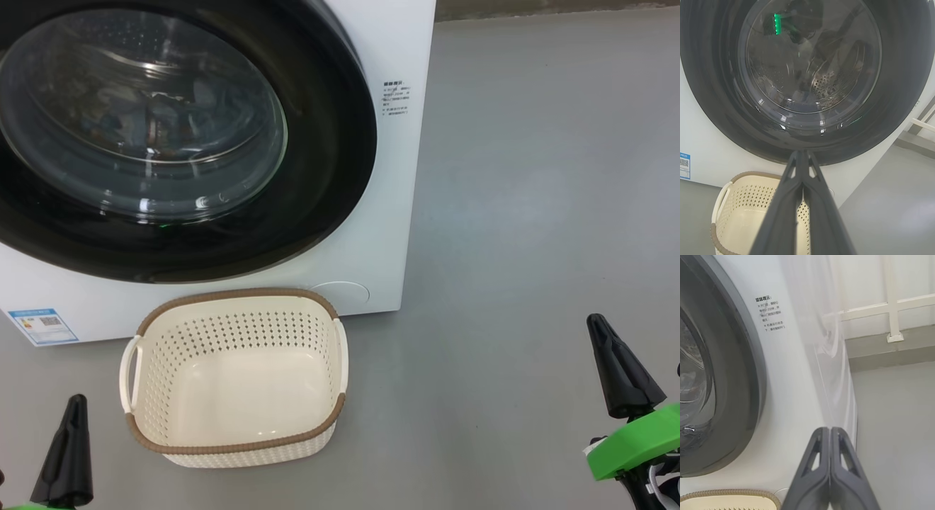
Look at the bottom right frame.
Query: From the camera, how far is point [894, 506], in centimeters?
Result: It's roughly 56.6 cm from the lens.
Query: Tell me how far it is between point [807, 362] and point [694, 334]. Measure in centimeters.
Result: Just about 16.2 cm.
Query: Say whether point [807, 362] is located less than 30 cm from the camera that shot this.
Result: no
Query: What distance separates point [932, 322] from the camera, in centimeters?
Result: 116.7 cm.
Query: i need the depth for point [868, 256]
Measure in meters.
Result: 1.034 m or so.
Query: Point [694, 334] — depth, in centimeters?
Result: Close to 38.5 cm.
